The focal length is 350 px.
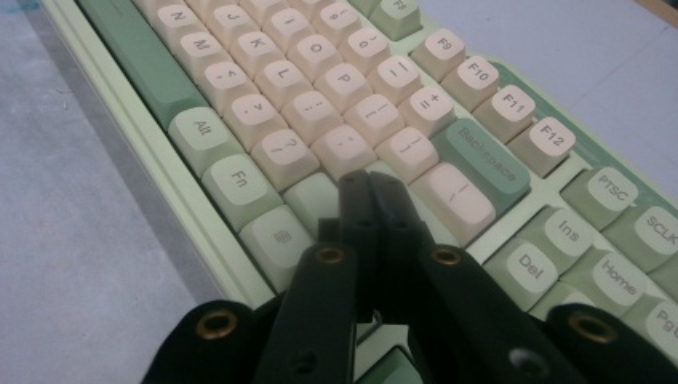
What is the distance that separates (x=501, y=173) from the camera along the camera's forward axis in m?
0.121

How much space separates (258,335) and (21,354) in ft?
0.297

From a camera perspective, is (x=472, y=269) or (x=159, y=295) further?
(x=159, y=295)

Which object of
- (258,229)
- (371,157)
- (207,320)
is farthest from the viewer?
(371,157)

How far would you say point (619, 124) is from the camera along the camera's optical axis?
8.02 inches

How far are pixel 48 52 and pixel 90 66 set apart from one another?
0.147ft

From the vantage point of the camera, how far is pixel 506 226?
4.72 inches

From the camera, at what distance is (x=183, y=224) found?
109mm

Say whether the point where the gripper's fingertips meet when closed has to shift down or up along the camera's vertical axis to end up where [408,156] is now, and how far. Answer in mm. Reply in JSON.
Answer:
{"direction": "up", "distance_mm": 19}

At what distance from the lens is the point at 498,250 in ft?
0.383

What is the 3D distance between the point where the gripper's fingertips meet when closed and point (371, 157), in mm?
21

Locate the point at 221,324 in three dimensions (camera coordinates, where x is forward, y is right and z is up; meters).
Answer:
(0.061, -0.021, -0.023)

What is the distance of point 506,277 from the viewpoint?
10.8cm

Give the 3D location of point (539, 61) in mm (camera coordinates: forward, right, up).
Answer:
(220, 128, 83)

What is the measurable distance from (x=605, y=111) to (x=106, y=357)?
0.887 ft

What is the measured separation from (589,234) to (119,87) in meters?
0.172

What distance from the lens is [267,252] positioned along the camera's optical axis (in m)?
0.099

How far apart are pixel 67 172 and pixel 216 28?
0.080 m

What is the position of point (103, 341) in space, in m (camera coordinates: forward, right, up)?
(0.105, -0.072, -0.046)

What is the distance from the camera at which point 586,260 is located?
0.114 meters

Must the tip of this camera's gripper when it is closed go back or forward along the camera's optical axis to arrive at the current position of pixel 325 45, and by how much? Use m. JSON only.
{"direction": "forward", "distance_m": 0.029}

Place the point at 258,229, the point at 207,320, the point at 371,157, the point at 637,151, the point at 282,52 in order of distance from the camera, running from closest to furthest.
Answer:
the point at 207,320 < the point at 258,229 < the point at 371,157 < the point at 282,52 < the point at 637,151

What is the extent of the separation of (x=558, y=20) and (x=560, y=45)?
0.031 metres

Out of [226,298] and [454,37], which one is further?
[454,37]

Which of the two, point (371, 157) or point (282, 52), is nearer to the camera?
point (371, 157)

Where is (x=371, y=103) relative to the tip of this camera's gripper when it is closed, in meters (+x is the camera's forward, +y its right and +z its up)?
(0.019, 0.004, 0.040)

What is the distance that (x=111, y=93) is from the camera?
0.127m
